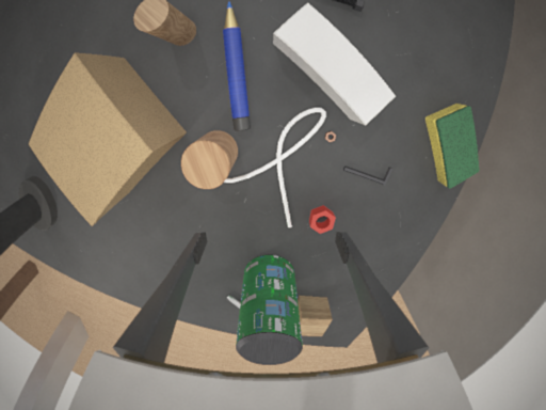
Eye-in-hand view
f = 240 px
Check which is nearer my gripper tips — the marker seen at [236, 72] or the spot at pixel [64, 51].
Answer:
marker seen at [236, 72]
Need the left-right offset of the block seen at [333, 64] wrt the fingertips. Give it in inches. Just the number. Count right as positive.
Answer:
1.9
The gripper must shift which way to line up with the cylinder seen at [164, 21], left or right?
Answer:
left
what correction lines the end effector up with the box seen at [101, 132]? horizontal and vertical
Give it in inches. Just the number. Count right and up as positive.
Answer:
[-5.2, 3.0]
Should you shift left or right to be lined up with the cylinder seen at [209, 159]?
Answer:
left
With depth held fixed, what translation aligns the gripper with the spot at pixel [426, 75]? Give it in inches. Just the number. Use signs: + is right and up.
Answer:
[6.6, 5.1]
